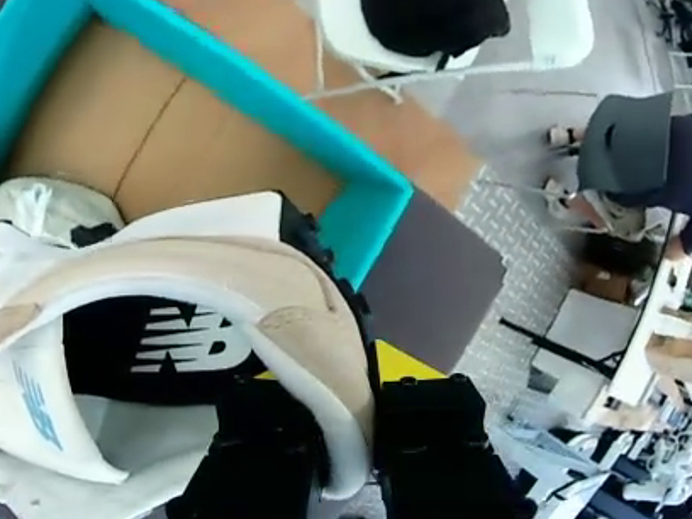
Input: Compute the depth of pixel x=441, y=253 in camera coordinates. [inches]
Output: About 19.1in
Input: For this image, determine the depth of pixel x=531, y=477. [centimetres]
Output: About 212.3cm
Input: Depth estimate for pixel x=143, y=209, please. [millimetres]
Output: About 324mm
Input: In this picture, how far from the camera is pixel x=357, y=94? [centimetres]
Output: About 113.7cm
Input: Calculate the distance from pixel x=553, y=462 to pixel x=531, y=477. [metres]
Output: About 1.278m
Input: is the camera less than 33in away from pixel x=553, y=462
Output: No
